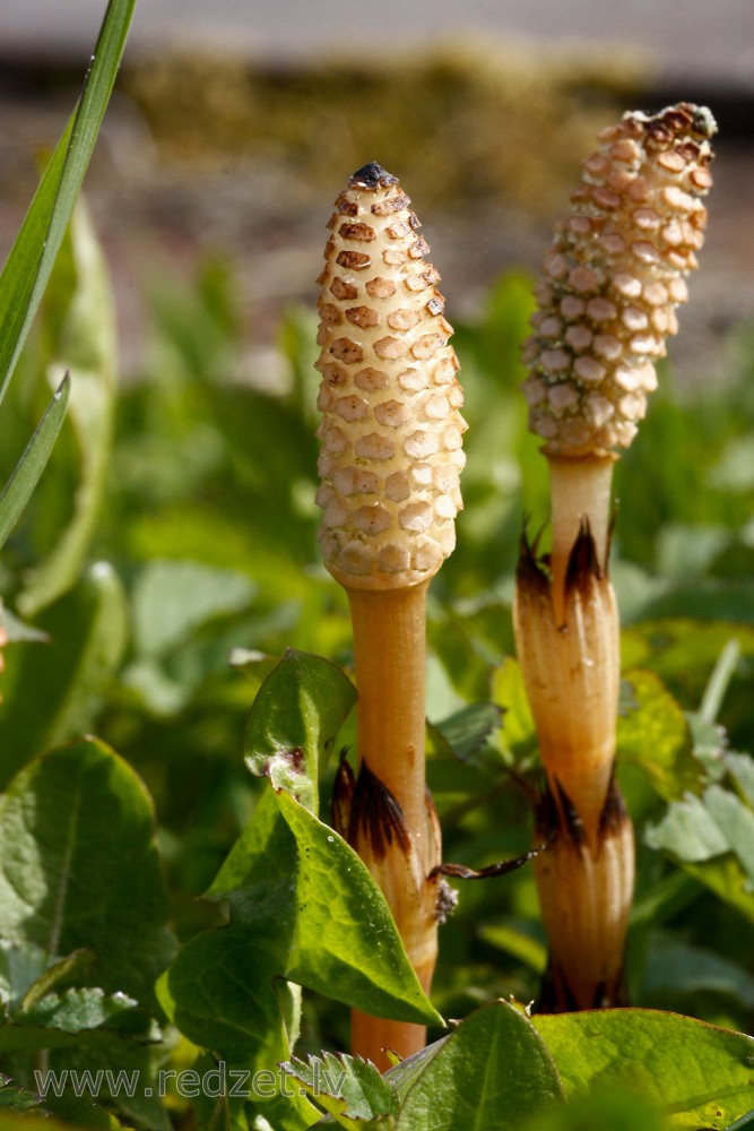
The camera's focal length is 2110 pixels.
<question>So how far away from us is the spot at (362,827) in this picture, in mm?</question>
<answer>159 millimetres</answer>
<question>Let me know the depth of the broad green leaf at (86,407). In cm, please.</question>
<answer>24.2 centimetres</answer>
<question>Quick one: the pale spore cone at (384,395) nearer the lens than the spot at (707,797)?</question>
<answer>yes</answer>
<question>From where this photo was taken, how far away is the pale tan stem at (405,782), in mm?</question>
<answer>159 millimetres</answer>
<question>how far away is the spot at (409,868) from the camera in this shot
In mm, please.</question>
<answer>159 millimetres</answer>
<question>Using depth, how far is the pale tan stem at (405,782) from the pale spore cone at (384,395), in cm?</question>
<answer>3.0 centimetres</answer>
